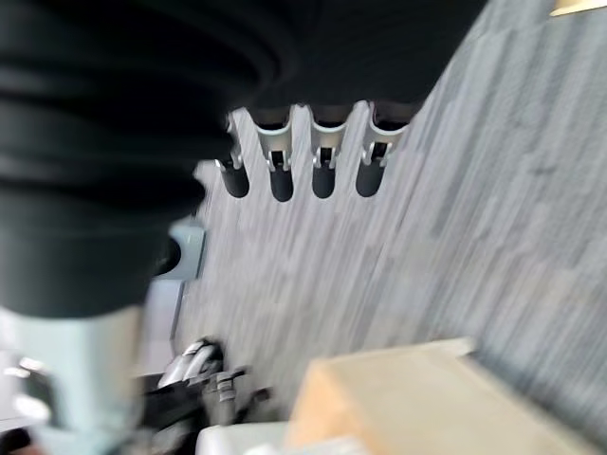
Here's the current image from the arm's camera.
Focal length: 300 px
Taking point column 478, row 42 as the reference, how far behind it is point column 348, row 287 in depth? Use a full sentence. Measured from the camera, point column 348, row 287 sits behind point column 478, row 42 by 32.0 centimeters.
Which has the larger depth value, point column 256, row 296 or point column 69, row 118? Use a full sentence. Of point column 256, row 296 and point column 69, row 118, the one sitting further away is point column 256, row 296.
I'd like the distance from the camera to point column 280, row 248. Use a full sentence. The distance from the camera to point column 280, row 248 is 132.8 centimeters.
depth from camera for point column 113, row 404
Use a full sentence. The picture puts point column 113, row 404 at a depth of 16.5 centimeters.
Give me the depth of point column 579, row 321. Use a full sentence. Point column 579, row 321 has a depth from the camera of 48.5 centimeters.
